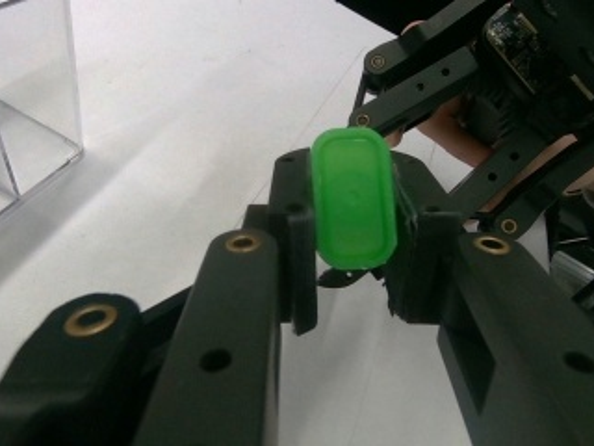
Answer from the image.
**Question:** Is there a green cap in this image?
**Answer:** yes

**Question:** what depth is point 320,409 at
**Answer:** 17.1 cm

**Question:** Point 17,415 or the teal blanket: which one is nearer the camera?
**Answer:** I'd need a view that shows the teal blanket, and this one doesn't.

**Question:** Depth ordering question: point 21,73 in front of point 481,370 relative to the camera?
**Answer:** no

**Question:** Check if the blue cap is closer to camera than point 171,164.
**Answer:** The camera can't see the blue cap from here.

